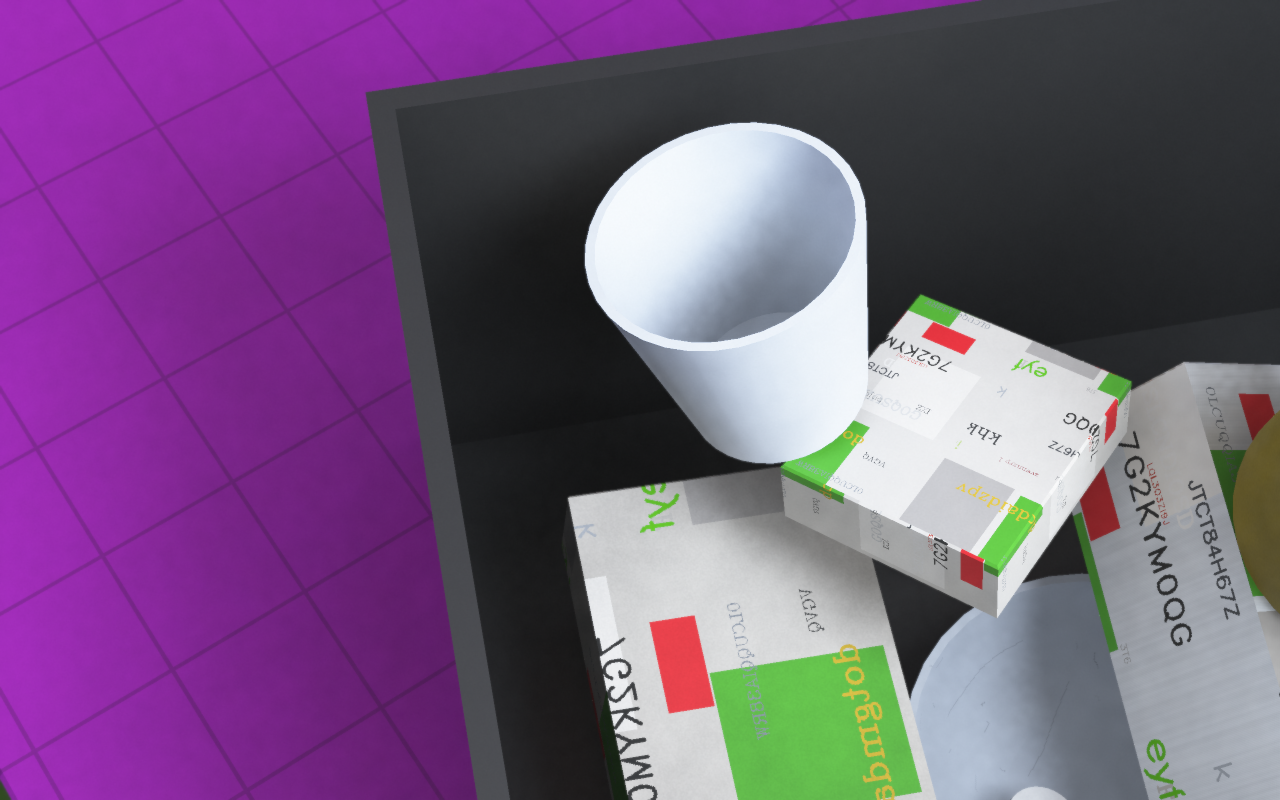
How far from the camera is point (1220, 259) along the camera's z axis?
814 mm

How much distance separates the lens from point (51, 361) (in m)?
0.85

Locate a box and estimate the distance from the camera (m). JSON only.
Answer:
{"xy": [961, 454], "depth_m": 0.650}

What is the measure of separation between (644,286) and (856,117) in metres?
0.10

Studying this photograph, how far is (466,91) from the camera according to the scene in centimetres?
64.0

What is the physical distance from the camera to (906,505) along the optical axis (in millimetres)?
640

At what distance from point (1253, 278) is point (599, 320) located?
0.27 meters

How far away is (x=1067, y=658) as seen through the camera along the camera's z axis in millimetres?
767

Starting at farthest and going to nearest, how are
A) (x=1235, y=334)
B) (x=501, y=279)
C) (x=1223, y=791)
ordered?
(x=1235, y=334) → (x=501, y=279) → (x=1223, y=791)

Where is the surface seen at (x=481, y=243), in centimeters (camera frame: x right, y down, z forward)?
(-5.4, -5.3, 70.8)

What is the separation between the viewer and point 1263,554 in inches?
24.46

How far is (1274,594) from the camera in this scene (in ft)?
2.06

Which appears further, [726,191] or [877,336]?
[877,336]

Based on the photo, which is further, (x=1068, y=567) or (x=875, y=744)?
(x=1068, y=567)

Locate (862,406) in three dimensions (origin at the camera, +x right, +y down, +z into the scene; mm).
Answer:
(71, 2, 667)

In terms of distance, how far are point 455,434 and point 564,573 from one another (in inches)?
2.81

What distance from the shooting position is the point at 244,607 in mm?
795

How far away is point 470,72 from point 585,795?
0.34 metres
